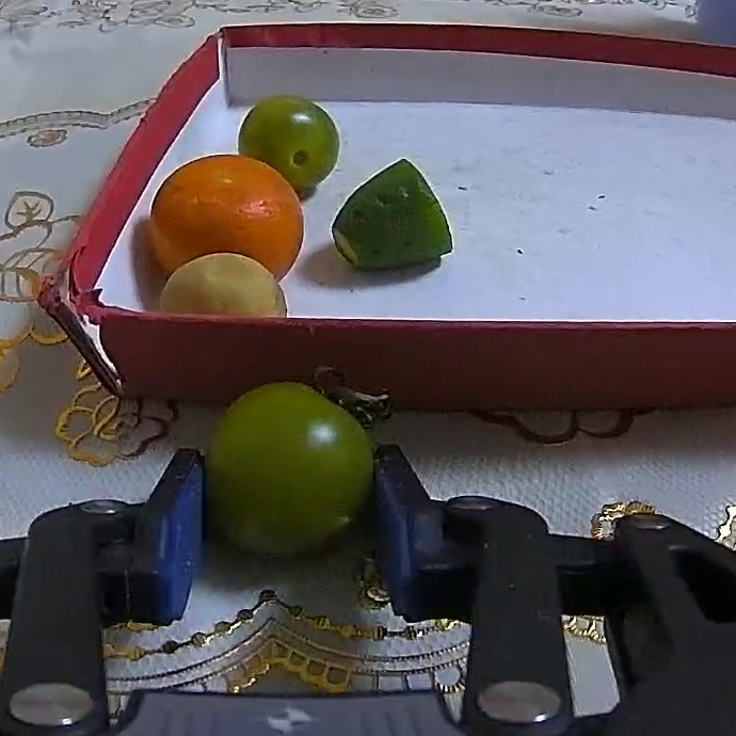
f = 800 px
Which one is closer up, the red tray or the green fruit near [285, 461]? Format: JSON
Answer: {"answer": "green fruit"}
What's the depth of the small tan fruit near [226, 283] in this frame, in mm? Format: JSON
Answer: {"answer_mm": 191}
Planning a pinch grasp: is the green fruit near [285, 461] narrower than the 70 mm finger gap? Format: JSON
Answer: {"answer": true}
How long would a straight line from the red tray near [646, 249] to the green fruit near [285, 461] be, in mm? Format: JSON
Answer: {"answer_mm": 161}
